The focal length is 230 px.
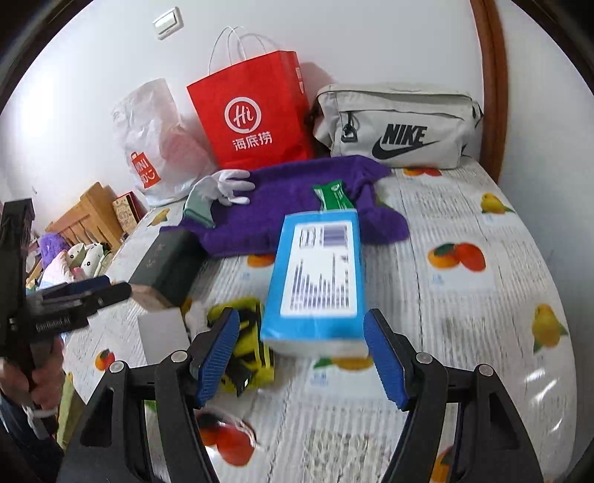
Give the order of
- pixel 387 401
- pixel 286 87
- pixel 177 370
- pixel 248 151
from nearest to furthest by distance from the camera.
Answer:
pixel 177 370 → pixel 387 401 → pixel 286 87 → pixel 248 151

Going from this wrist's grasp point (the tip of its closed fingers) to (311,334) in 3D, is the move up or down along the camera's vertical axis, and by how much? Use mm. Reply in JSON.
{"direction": "down", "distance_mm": 28}

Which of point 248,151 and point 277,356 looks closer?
point 277,356

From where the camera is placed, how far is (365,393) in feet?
0.571

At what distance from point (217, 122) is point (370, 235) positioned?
0.414 metres

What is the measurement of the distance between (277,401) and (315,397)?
3.7cm

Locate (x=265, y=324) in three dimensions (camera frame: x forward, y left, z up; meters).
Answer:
(0.186, 0.031, -0.061)

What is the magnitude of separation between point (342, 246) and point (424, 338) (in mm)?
128

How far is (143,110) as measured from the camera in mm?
348

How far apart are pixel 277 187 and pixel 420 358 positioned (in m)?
0.428

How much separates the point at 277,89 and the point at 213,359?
459 millimetres

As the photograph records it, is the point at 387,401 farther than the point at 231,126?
No

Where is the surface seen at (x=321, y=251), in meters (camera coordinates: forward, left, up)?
(0.226, -0.019, 0.001)

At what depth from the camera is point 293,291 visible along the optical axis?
0.202m

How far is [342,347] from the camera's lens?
0.178m

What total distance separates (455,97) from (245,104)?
43.7cm

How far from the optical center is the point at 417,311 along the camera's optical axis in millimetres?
218

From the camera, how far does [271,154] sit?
47.2 centimetres

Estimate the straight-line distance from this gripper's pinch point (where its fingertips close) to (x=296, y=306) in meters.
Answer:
0.063

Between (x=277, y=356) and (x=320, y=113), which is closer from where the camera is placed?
(x=277, y=356)

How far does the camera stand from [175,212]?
0.503m

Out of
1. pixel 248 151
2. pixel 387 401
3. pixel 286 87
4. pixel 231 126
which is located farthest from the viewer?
pixel 248 151

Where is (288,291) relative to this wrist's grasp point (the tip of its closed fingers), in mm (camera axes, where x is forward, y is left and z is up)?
(75, 13, 2)

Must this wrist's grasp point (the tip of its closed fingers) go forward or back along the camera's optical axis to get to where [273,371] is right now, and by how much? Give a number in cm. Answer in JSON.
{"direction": "forward", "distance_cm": 5.7}

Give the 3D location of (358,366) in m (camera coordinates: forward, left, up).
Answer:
(0.194, -0.054, -0.108)

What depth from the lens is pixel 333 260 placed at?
0.217 m

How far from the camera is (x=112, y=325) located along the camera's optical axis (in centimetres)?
28.8
